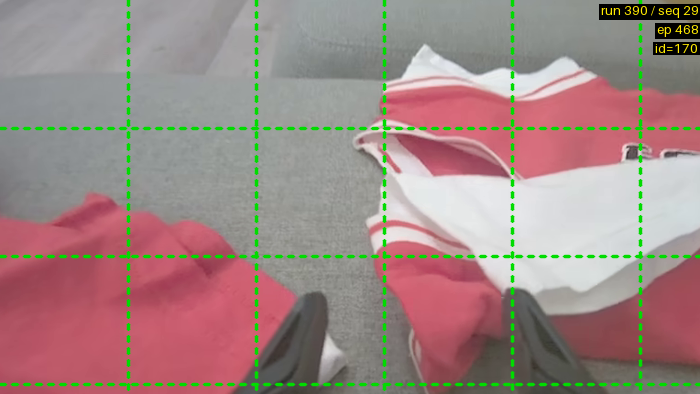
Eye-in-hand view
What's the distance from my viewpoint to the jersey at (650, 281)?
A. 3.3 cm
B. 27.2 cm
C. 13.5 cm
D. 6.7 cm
C.
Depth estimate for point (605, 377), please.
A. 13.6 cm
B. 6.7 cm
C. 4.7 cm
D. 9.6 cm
A.
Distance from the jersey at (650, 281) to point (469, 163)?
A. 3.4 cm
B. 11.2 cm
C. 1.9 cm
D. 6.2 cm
B.
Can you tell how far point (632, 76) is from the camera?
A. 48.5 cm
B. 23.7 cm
A.
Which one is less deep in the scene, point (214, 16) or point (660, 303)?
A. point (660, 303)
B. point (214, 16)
A.
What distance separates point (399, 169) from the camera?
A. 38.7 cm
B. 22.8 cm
B.
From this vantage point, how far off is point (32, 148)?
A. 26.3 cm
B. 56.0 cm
A.
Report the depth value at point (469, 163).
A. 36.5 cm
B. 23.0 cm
B.
